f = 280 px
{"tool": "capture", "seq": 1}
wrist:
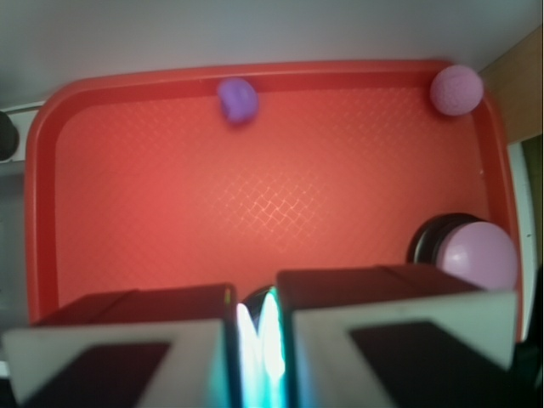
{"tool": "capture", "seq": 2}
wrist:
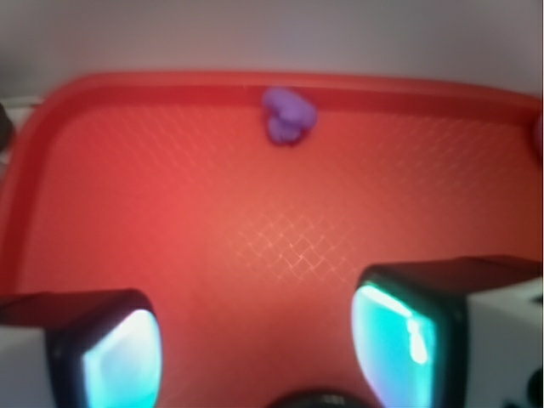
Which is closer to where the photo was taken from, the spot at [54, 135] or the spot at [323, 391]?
the spot at [323, 391]
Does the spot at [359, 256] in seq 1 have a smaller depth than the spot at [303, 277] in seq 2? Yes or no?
no
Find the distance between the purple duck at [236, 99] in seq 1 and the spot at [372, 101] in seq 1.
about 12.1 centimeters
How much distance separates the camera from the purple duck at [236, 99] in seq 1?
about 21.9 centimeters
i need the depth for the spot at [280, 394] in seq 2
about 14.2 centimeters
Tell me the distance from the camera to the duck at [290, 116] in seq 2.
about 15.9 centimeters
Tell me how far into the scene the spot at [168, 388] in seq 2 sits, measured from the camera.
about 14.4 centimeters
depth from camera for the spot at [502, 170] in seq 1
about 23.0 centimeters
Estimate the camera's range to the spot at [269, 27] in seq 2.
about 14.9 centimeters
